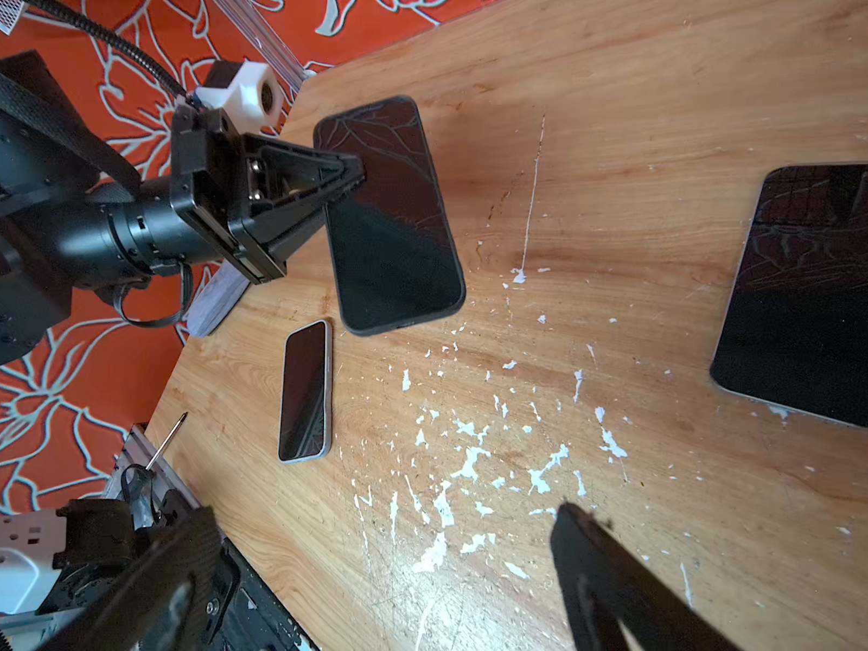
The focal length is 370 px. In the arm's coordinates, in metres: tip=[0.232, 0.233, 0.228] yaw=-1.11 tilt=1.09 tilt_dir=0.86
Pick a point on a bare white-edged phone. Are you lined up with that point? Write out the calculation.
Bare white-edged phone: pixel (305, 423)
Going straight down, the gripper lands at: (569, 522)
Gap right in the image: about -0.249 m
Gap up in the image: about 0.091 m
Image right, in the arm's axes = (cos(yaw), sin(yaw)) = (cos(-1.11), sin(-1.11)) = (0.445, -0.896)
Image up, in the arm's axes = (-sin(yaw), cos(yaw)) = (0.896, 0.445)
Move = gap right * image right + gap up * image up = -0.249 * (0.445, -0.896) + 0.091 * (0.896, 0.445) = (-0.029, 0.264) m
New position = tip + move = (0.232, 0.233) + (-0.029, 0.264) = (0.203, 0.497) m
Distance to move = sqrt((-0.029)^2 + 0.264^2) = 0.266 m
Lined up (within 0.02 m)? 0.266 >= 0.02, so no
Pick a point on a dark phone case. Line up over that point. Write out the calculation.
Dark phone case: pixel (453, 308)
Going straight down, the gripper lands at: (569, 522)
Gap right in the image: about -0.010 m
Gap up in the image: about 0.099 m
Image right, in the arm's axes = (cos(yaw), sin(yaw)) = (cos(-1.11), sin(-1.11)) = (0.445, -0.896)
Image up, in the arm's axes = (-sin(yaw), cos(yaw)) = (0.896, 0.445)
Move = gap right * image right + gap up * image up = -0.010 * (0.445, -0.896) + 0.099 * (0.896, 0.445) = (0.084, 0.053) m
New position = tip + move = (0.232, 0.233) + (0.084, 0.053) = (0.316, 0.286) m
Distance to move = sqrt(0.084^2 + 0.053^2) = 0.099 m
Lined up before the move (within 0.02 m)? 0.099 >= 0.02, so no
